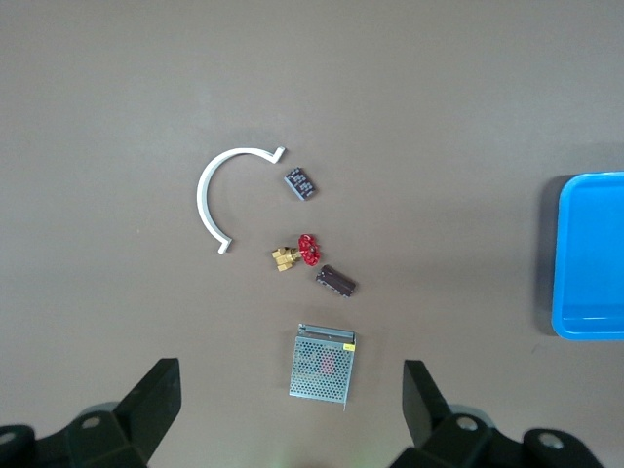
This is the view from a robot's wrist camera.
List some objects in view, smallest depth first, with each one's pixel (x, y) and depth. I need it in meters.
blue terminal block: [296, 178], 0.588 m
brass valve: [308, 250], 0.590 m
white curved handle: [206, 176], 0.607 m
blue plastic tray: [588, 294], 0.610 m
metal power supply: [323, 357], 0.631 m

